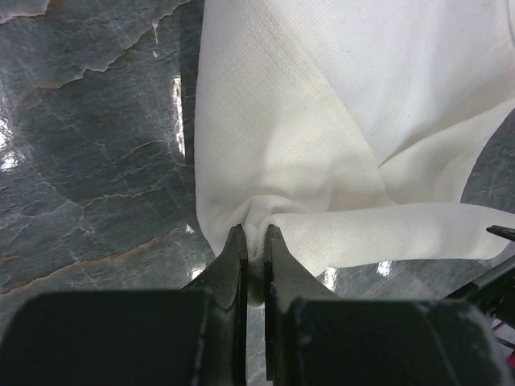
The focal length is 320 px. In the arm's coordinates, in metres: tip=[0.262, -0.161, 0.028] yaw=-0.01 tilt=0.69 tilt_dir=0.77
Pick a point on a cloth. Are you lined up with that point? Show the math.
Cloth: pixel (348, 114)
Spot straight below the gripper: (239, 216)
Offset right in the picture: about 0.066 m
Offset up in the picture: about 0.048 m
Picture right, in the arm's axes = (cos(yaw), sin(yaw)) = (cos(-0.01), sin(-0.01)) = (1.000, -0.010)
Picture up, in the arm's axes = (-sin(yaw), cos(yaw)) = (0.010, 1.000)
Move = offset right * picture right + offset up * picture up = 0.066 * (1.000, -0.010) + 0.048 * (0.010, 1.000) = (0.066, 0.047) m
New position = tip + move = (0.262, -0.161) + (0.066, 0.047) = (0.328, -0.114) m
Length of the move = sqrt(0.066^2 + 0.047^2) = 0.081 m
Lined up (within 0.02 m)? 0.081 >= 0.02, so no
